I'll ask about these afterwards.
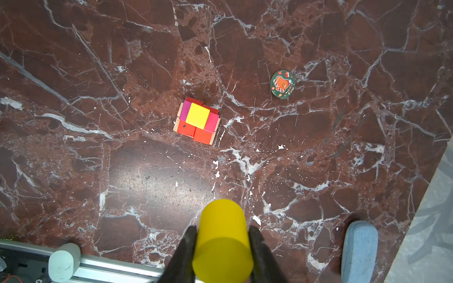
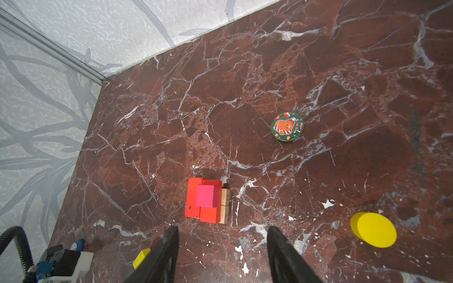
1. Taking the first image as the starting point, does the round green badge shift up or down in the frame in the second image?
Down.
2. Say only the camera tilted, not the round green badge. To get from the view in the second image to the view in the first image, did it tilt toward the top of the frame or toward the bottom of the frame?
Toward the bottom of the frame.
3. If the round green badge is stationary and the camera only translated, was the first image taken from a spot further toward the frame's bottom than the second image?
Yes.
